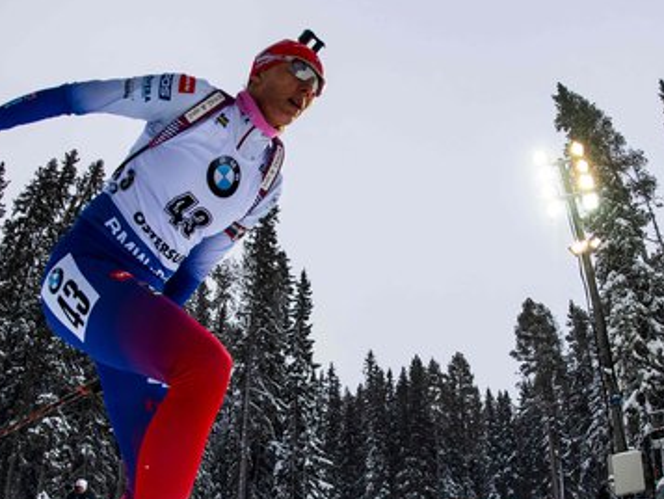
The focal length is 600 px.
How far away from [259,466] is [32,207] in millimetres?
19320

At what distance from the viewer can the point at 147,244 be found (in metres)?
2.59

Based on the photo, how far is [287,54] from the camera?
299 centimetres

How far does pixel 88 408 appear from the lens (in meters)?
27.7

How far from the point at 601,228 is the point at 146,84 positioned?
23.9m

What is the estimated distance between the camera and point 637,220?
78.4 ft

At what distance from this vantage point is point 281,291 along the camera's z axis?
3753 cm

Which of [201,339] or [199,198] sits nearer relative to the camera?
[201,339]

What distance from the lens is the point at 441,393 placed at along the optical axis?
54893 mm

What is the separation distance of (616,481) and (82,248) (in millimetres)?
12441

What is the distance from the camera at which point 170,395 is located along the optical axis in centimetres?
202

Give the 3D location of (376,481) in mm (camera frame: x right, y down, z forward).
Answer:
(3541, 18381, 45849)

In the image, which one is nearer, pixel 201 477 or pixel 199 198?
pixel 199 198

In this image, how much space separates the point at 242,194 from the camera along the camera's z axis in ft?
9.40

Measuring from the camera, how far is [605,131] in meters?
27.5

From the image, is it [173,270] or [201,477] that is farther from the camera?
[201,477]

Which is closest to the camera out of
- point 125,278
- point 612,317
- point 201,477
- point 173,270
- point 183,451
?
point 183,451

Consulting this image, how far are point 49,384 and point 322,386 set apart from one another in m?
28.7

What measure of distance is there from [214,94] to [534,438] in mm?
53920

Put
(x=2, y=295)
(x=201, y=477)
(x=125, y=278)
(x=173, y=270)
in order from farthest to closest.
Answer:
1. (x=201, y=477)
2. (x=2, y=295)
3. (x=173, y=270)
4. (x=125, y=278)

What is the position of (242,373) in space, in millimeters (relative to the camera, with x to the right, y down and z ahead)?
(-4639, 6482, 30803)

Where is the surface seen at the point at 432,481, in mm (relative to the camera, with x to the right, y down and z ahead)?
(8224, 18968, 47219)

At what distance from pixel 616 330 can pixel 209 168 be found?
23373 millimetres
